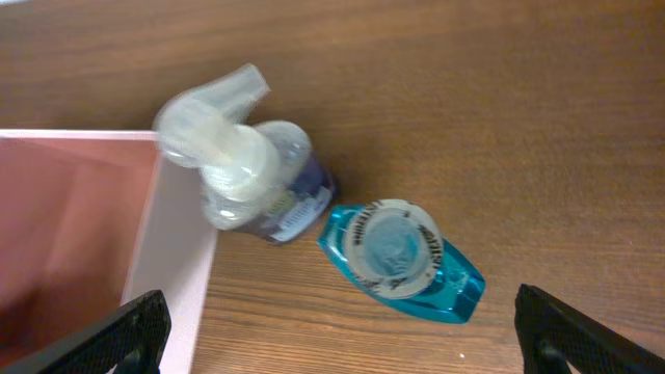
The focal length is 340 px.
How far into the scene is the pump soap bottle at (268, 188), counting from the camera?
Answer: 7.8 inches
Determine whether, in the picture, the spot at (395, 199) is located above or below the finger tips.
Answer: Above
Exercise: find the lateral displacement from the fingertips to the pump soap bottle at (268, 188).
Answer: Left by 1.4 inches
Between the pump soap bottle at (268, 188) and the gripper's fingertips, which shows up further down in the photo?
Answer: The gripper's fingertips
